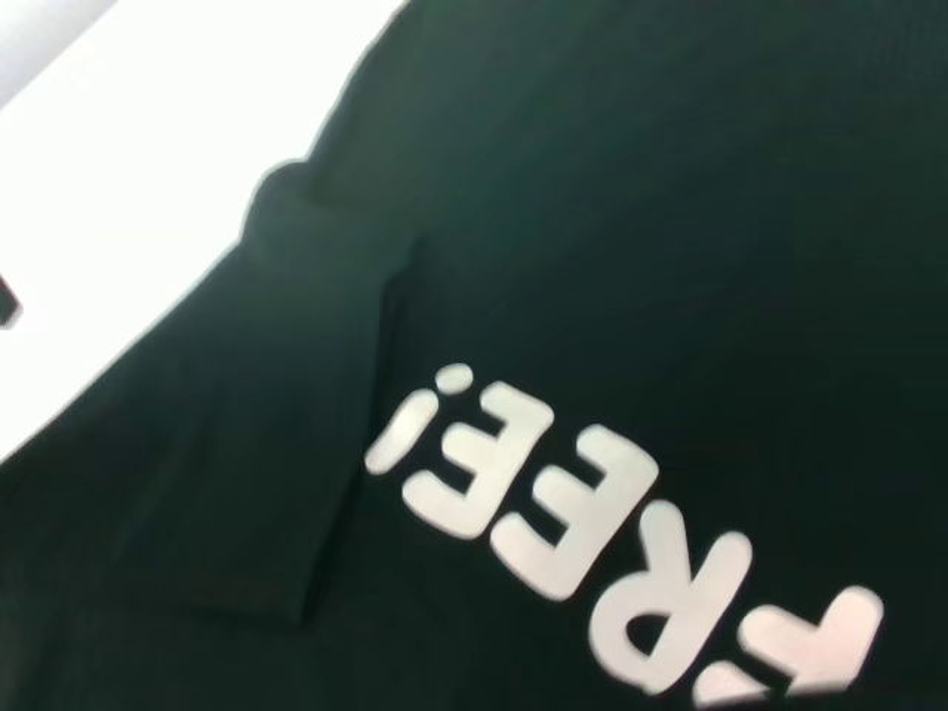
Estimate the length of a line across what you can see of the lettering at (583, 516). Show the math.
True span ≈ 3.3 cm
Edge pixels: (534, 480), (612, 537)
Span in pixels = √((612 - 534)² + (537 - 480)²) = 97 px
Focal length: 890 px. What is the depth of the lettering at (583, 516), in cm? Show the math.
Distance = focal length × true span / span in pixels = 890 × 3.3 / 97 = 30.3 cm
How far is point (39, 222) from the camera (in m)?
0.506
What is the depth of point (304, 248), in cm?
40.8
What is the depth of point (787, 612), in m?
0.249
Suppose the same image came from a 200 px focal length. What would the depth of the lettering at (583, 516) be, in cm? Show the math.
Distance = focal length × true span / span in pixels = 200 × 3.3 / 97 = 6.8 cm
